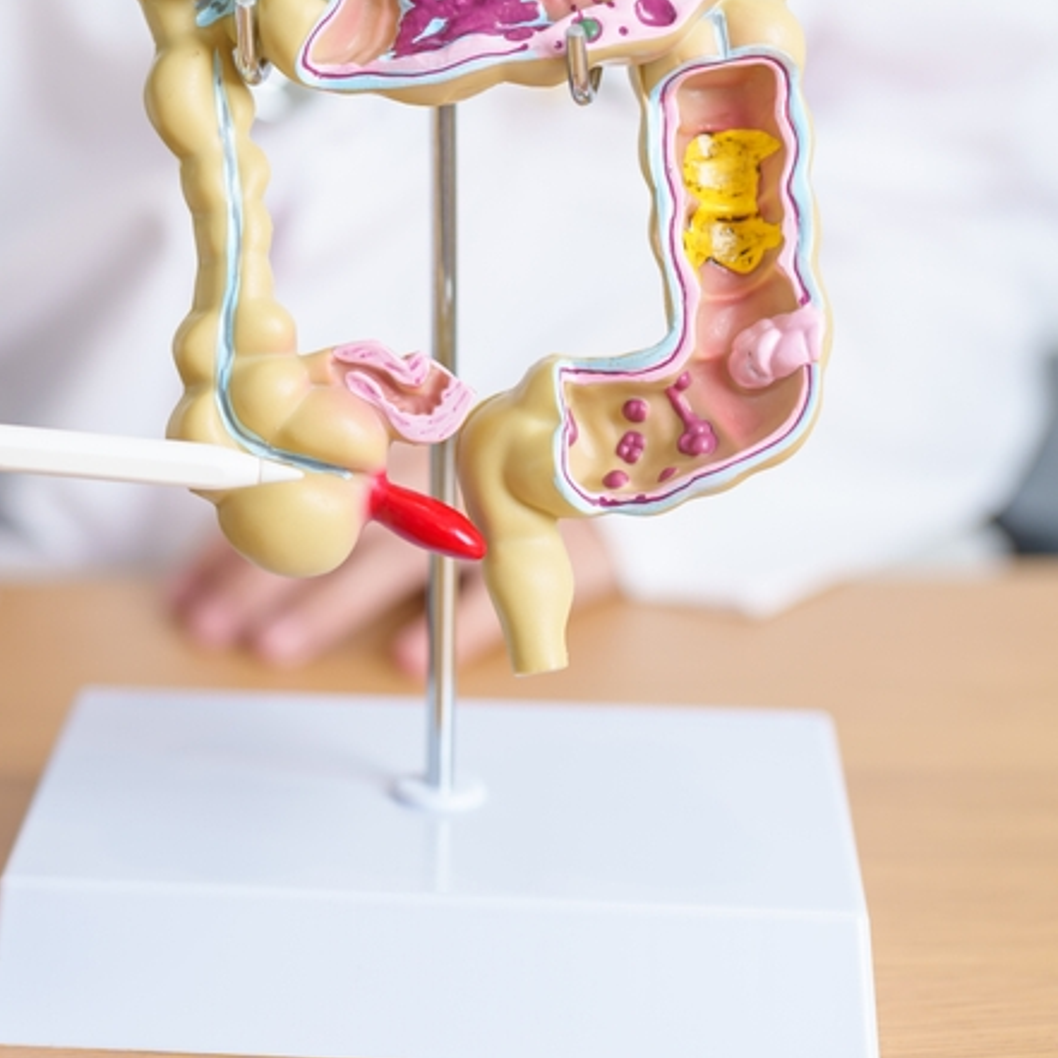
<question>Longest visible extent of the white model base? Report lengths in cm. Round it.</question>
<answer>17</answer>
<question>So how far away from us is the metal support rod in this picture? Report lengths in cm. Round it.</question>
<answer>59</answer>
